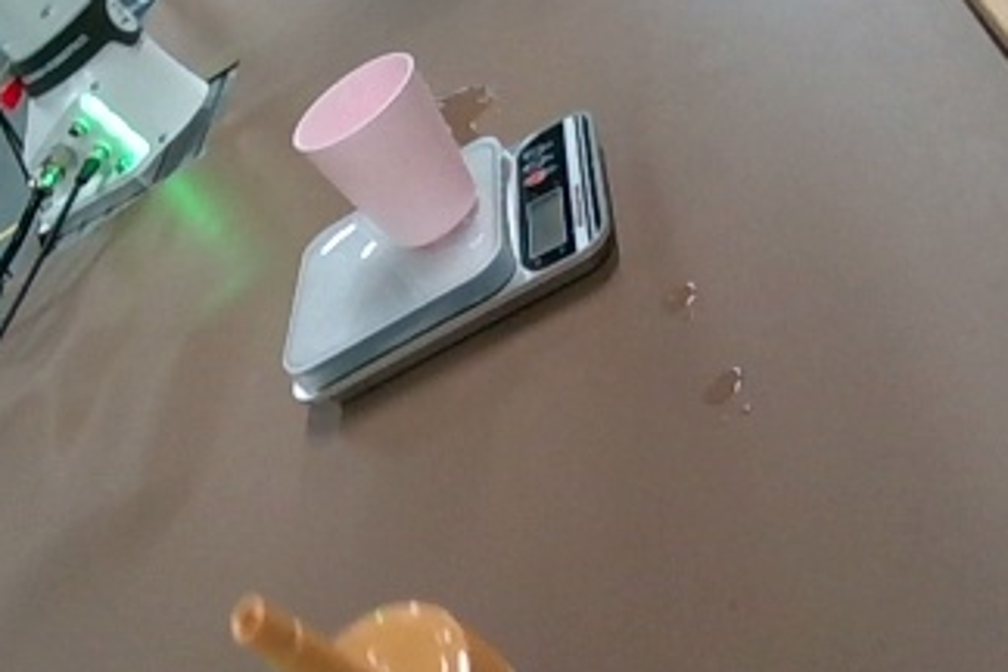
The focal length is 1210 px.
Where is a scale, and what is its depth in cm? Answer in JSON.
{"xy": [381, 306], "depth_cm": 65.2}
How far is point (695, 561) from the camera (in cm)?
45.6
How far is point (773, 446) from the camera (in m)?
0.471
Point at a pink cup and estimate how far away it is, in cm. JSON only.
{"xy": [374, 135], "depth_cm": 60.4}
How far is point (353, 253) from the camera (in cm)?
71.0
